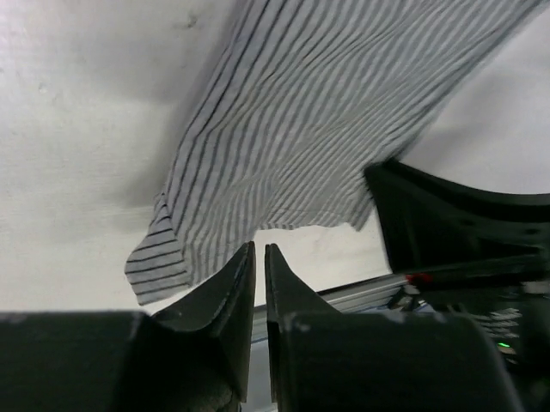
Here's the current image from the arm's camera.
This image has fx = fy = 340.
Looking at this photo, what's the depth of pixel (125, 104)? about 16.6 cm
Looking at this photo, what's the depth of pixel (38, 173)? about 17.5 cm
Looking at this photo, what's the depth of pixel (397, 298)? about 55.4 cm
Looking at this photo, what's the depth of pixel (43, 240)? about 20.7 cm
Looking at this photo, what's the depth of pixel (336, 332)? about 3.2 cm
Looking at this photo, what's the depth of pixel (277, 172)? about 23.5 cm
